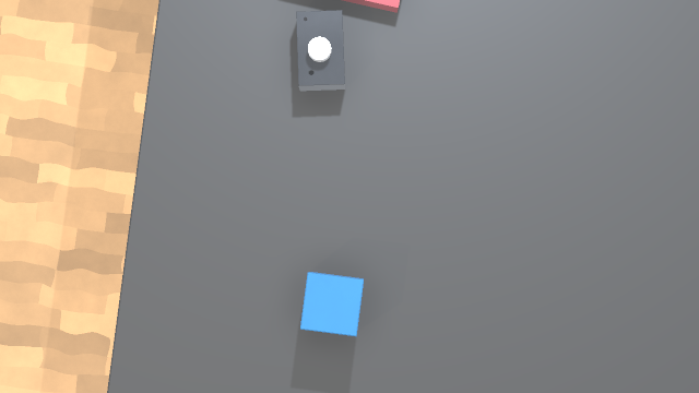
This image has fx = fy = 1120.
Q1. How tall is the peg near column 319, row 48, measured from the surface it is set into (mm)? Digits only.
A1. 12

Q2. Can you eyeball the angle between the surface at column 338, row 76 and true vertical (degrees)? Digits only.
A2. 90

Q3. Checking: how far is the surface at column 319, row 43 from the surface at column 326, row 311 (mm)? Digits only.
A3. 278

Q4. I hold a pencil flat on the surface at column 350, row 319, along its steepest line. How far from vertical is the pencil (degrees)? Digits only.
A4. 90

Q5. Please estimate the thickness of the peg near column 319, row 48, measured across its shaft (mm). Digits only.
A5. 24

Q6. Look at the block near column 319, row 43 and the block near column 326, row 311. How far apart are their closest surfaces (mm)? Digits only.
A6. 195

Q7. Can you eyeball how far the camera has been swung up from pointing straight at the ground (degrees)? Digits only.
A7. 3

